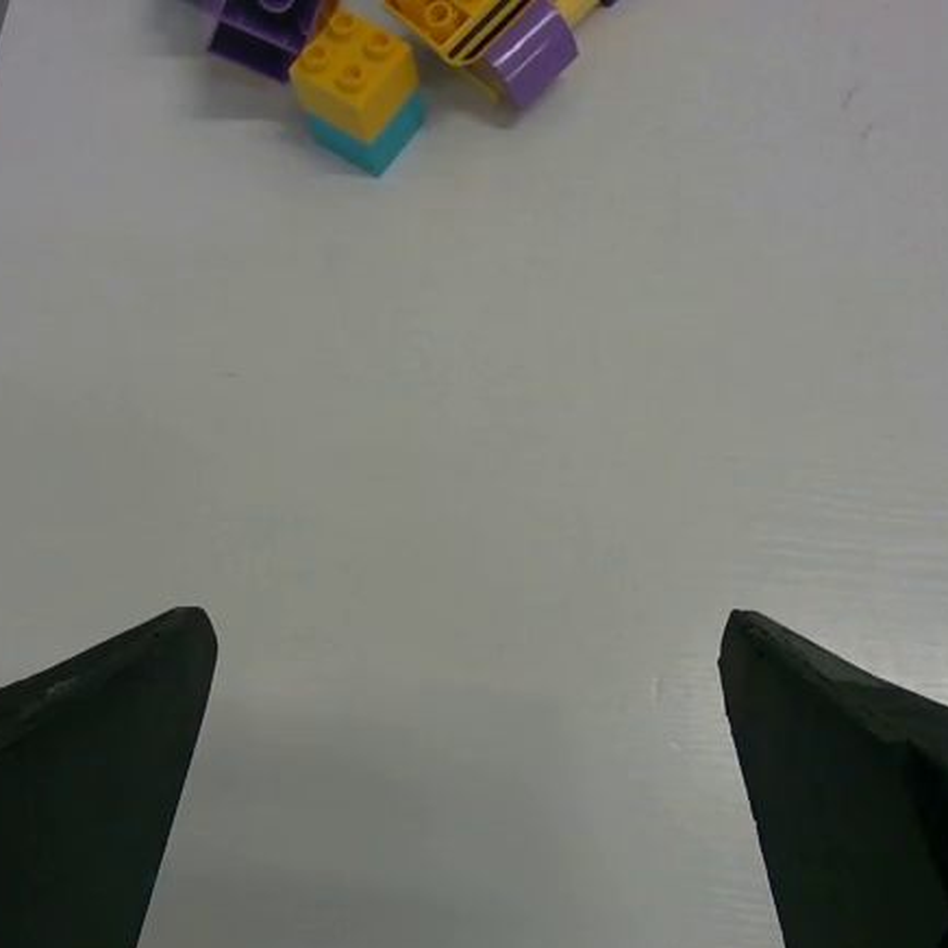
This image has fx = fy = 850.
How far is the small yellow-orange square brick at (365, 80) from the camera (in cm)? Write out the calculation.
Physical span ≈ 3.8 cm
Edge pixels: (307, 47), (405, 104)
Span in pixels = √((405 − 307)² + (104 − 47)²) = 113 px
Depth = focal length × physical span ÷ span in pixels = 850 × 3.8 ÷ 113 = 28.6 cm
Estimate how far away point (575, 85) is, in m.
0.330
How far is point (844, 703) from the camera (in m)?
0.098
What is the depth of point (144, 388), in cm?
30.7
